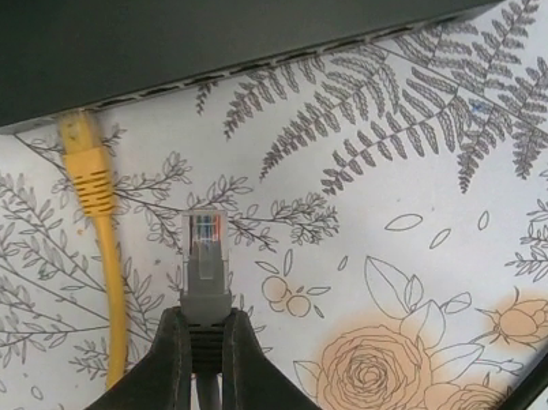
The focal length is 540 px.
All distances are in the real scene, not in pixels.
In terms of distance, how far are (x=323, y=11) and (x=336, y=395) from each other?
0.130 meters

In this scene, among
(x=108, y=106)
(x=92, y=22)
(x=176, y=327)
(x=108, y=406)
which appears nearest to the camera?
(x=108, y=406)

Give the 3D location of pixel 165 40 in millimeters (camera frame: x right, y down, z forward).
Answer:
(-31, -47, 156)

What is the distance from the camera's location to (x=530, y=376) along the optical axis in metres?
0.190

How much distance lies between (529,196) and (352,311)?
0.228 feet

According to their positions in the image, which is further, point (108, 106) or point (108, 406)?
point (108, 106)

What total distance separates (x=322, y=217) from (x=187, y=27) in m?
0.076

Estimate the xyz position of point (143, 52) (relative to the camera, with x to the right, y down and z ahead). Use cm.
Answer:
(-3.8, -4.4, 15.6)

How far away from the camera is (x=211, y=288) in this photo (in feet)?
0.438

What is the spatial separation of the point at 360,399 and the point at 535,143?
0.346 ft

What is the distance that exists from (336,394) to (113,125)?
125 mm

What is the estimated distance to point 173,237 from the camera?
7.38 inches

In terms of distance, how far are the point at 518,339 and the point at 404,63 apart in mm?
103

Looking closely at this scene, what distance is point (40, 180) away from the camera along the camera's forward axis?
7.26 inches

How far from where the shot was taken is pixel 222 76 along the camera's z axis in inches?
7.13

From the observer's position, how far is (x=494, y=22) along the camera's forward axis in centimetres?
18.1

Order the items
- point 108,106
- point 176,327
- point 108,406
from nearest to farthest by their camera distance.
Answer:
point 108,406, point 176,327, point 108,106

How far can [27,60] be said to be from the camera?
0.510 ft

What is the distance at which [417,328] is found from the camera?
0.631 ft

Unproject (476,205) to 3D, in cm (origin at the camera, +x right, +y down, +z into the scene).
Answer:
(6.7, 0.0, 18.8)

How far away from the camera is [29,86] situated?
15.6cm

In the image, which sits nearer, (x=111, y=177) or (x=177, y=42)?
(x=177, y=42)

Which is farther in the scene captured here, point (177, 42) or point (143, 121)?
point (143, 121)
